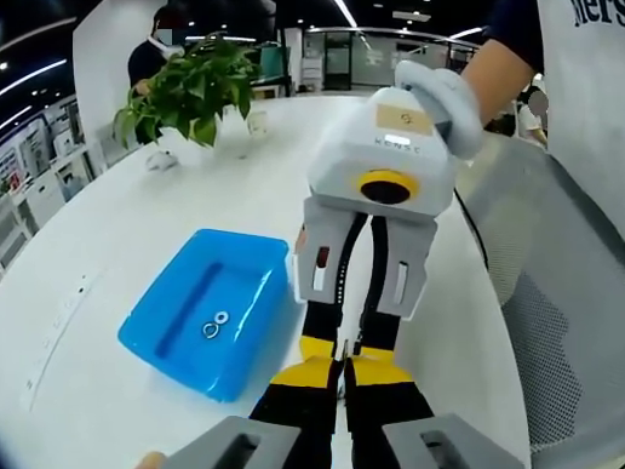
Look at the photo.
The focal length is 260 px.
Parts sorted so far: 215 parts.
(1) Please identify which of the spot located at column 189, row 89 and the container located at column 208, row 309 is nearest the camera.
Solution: the container
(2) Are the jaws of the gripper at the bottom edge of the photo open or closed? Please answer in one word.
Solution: Closed
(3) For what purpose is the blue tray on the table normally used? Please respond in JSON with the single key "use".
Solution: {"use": "holding small items"}
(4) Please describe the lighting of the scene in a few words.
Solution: Bright indoor artificial lighting.
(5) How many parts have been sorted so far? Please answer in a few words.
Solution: 215 parts
